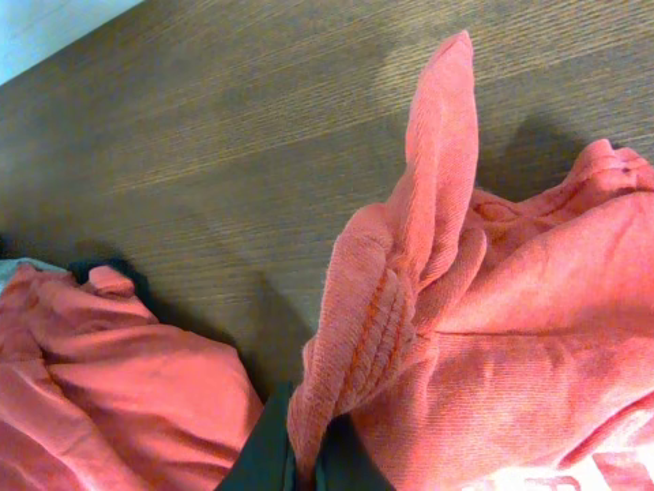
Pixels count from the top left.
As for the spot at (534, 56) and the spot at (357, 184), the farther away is the spot at (357, 184).
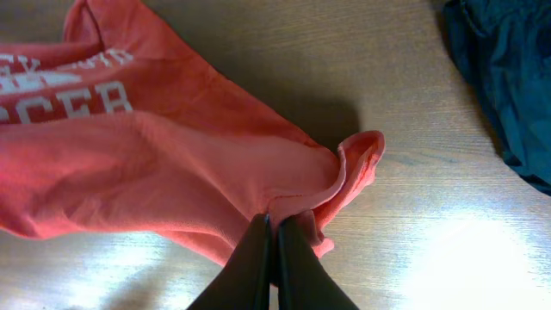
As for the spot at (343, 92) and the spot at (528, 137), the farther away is the spot at (343, 92).
